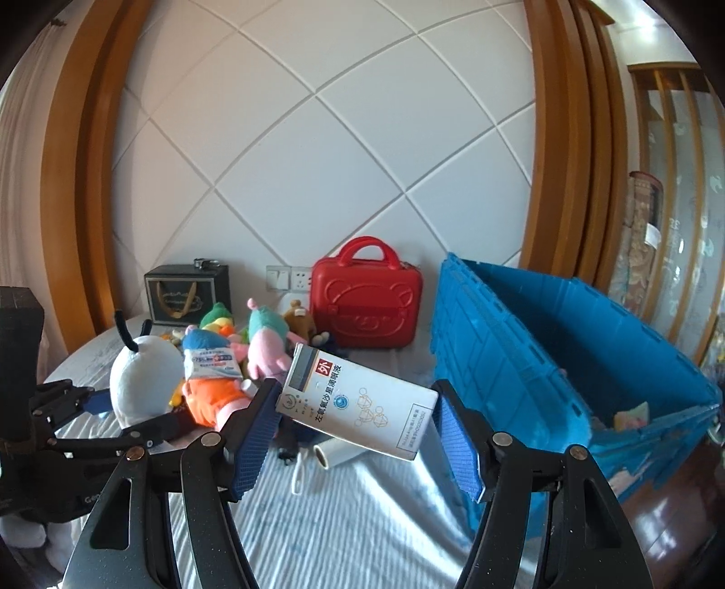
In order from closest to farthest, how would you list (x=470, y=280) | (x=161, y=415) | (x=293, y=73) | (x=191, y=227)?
(x=161, y=415) → (x=470, y=280) → (x=293, y=73) → (x=191, y=227)

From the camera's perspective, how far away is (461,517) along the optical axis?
12.52 inches

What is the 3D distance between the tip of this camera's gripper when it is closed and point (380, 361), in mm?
597

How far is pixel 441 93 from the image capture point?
2.139 feet

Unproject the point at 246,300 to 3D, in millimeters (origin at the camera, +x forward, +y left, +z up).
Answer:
(881, 368, 30)

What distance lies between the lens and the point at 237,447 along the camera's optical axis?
0.223 ft

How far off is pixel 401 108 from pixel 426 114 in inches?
3.12

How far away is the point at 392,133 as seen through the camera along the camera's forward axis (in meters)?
0.707

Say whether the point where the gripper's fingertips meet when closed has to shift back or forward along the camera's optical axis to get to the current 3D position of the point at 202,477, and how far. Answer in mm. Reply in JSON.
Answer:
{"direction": "back", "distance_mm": 75}

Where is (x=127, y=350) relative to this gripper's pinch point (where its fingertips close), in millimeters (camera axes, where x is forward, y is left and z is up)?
(18, 164, 8)

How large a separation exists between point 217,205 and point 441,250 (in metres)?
0.730

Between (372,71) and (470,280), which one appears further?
(372,71)

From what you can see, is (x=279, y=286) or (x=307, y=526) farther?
(x=279, y=286)

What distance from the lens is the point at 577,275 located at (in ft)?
2.602

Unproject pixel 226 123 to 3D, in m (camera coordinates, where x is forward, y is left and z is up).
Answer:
(0.644, 0.399, 0.570)

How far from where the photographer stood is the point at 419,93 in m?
0.653

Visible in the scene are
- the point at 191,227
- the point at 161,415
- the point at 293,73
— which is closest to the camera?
the point at 161,415

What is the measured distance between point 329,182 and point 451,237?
0.422 m

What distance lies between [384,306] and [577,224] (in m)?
0.729

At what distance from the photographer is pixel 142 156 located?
2.076 feet

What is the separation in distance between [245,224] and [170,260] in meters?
0.316

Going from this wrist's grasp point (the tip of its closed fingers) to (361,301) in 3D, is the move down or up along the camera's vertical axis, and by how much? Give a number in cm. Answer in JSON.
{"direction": "up", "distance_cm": 5.8}

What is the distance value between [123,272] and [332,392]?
1.132 meters

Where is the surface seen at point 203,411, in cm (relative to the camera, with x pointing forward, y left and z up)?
(41.9, 27.3, -18.0)

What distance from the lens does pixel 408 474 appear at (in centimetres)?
40.8

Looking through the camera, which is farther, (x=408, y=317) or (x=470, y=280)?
(x=408, y=317)

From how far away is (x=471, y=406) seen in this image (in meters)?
0.322
